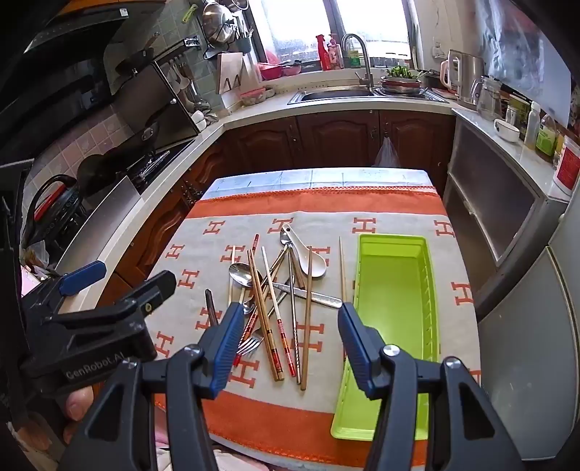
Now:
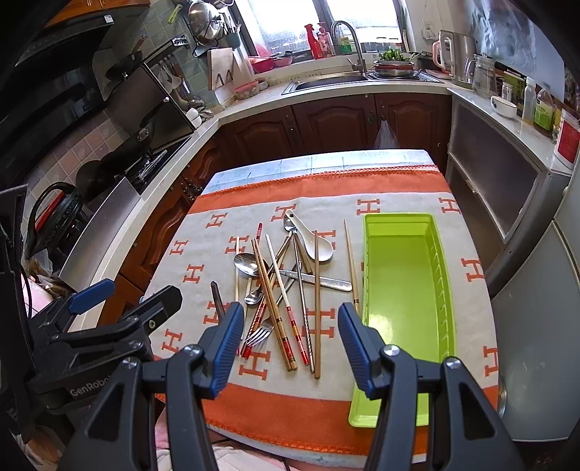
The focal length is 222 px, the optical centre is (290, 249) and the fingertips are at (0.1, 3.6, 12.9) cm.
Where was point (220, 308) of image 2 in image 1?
[213, 315]
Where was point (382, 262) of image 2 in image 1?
[374, 282]
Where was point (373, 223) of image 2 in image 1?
[367, 243]
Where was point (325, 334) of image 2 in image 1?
[313, 348]
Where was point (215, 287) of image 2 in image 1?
[209, 294]
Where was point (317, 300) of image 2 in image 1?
[307, 315]
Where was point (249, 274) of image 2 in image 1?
[242, 284]
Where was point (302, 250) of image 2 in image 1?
[296, 264]
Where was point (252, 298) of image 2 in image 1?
[244, 308]
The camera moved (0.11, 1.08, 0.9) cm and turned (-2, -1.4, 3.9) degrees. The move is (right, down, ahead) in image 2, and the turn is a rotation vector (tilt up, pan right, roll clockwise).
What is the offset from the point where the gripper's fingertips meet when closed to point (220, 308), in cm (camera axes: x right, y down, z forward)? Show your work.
In image 1: (213, 315)
Lens distortion: small
With the camera's turn undone = (213, 315) rotated by (2, 1.4, -3.9) degrees = (224, 311)
Shift in x = 224 - 220 = 4 px, too small to triangulate
Depth by eye ≈ 33.1 cm
Right of the camera ≈ -11.1 cm
Down from the camera ≈ 9.3 cm
Offset = (right, down, depth) - fingertips = (-11.1, 9.3, 33.1) - (0.1, 3.6, 12.9) = (-11.2, 5.7, 20.2) cm
Would the fingertips close on that exact spot? no
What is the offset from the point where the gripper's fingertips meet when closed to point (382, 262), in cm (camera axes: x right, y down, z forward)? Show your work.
In image 1: (374, 282)
Lens distortion: small
With the camera's turn undone = (374, 282) rotated by (2, 1.4, -3.9) degrees = (382, 268)
Shift in y = 268 - 262 = 6 px, too small to triangulate
Depth by eye ≈ 32.5 cm
Right of the camera ≈ 14.3 cm
Down from the camera ≈ 2.0 cm
Offset = (right, down, depth) - fingertips = (14.3, 2.0, 32.5) - (0.1, 3.6, 12.9) = (14.2, -1.6, 19.6) cm
Would the fingertips close on that exact spot? no
